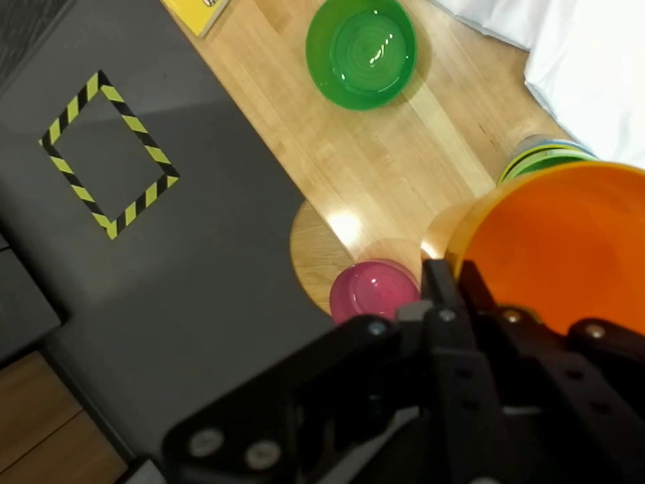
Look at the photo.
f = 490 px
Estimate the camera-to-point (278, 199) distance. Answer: 1.81 m
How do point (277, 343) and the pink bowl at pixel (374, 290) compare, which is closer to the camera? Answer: the pink bowl at pixel (374, 290)
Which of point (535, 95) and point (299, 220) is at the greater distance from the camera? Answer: point (299, 220)
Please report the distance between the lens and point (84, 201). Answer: 2.14 m
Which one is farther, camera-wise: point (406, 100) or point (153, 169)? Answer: point (153, 169)
